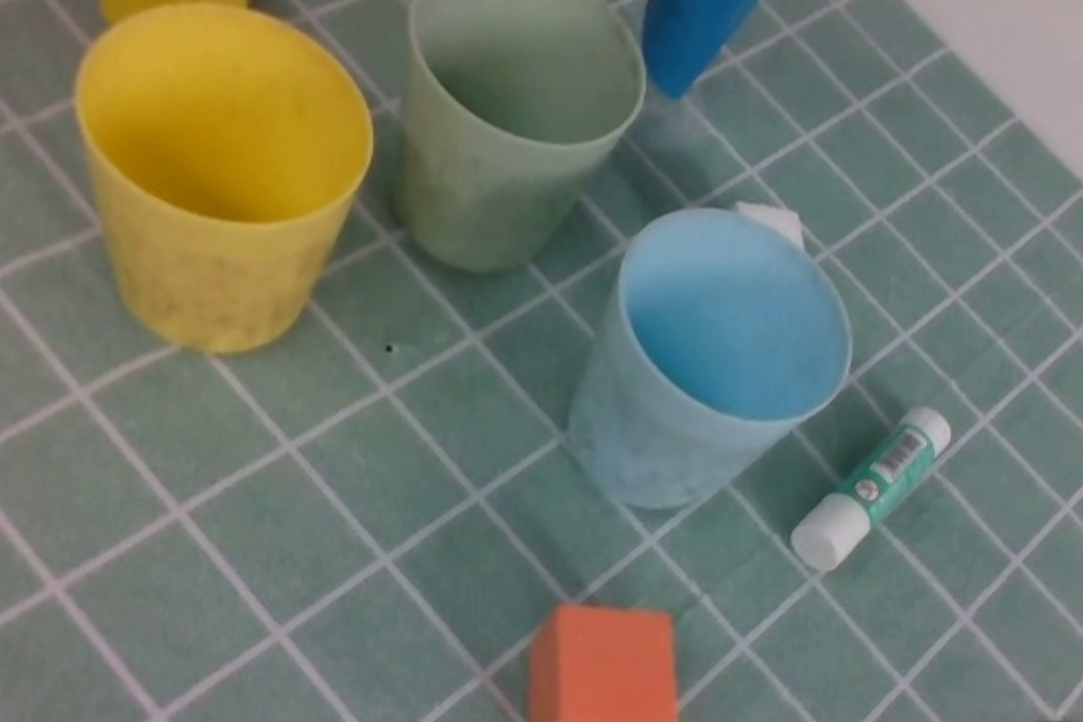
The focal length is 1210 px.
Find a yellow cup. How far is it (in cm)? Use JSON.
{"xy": [219, 171], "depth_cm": 39.3}
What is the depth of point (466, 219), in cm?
41.1
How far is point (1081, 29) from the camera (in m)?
0.562
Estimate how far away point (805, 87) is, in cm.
55.4
